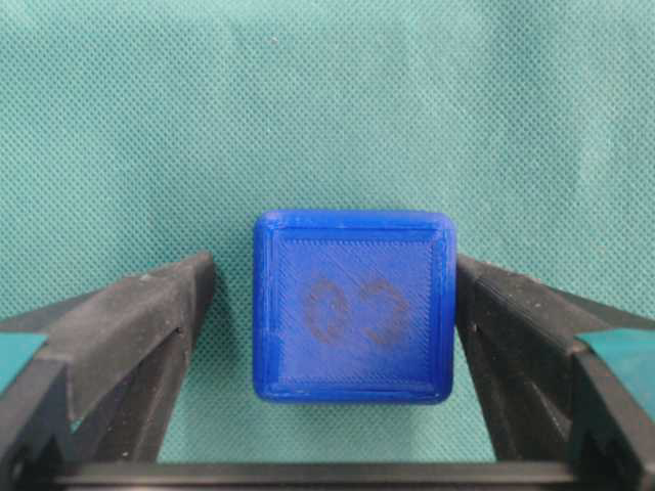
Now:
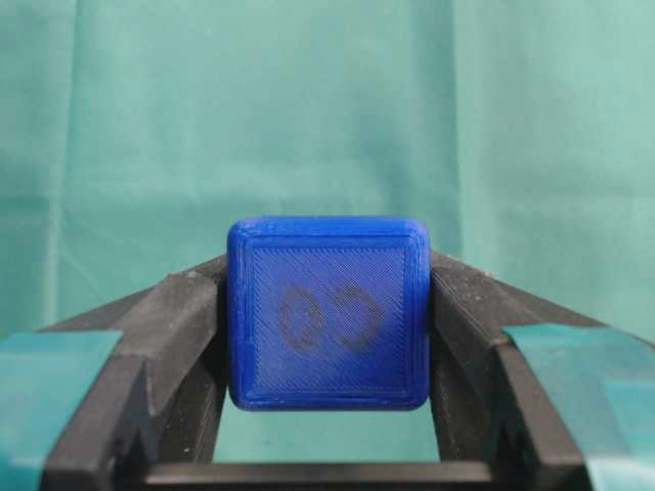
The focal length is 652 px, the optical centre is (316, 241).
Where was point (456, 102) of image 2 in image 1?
out of view
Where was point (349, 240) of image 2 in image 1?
moved
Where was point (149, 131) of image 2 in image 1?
out of view
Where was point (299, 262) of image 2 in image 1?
moved
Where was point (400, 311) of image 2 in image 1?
moved
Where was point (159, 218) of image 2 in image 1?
out of view
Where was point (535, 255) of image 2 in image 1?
out of view
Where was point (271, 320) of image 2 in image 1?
moved
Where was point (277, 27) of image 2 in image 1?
out of view
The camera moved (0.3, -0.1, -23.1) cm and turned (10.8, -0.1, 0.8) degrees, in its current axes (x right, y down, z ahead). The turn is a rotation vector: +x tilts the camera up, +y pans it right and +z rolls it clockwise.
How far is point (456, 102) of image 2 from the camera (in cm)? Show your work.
Match in image 1: out of view, so can't triangulate
Depth ~ 41.3 cm
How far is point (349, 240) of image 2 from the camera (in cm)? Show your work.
Match in image 1: it moved, so can't triangulate
Depth ~ 13.6 cm
